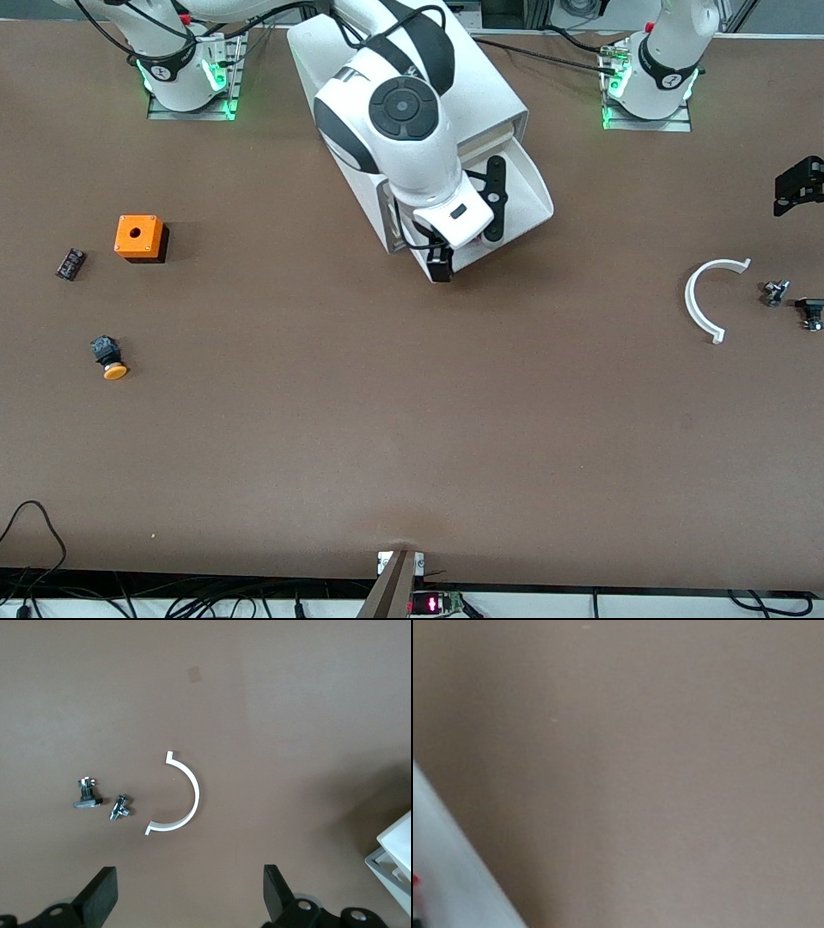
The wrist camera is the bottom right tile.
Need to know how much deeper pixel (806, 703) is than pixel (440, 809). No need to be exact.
about 16 cm
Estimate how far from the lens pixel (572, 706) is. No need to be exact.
about 40 cm
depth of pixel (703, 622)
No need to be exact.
about 41 cm
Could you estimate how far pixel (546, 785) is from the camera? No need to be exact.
about 39 cm
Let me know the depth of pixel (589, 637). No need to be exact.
about 41 cm
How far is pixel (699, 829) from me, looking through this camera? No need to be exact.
about 39 cm
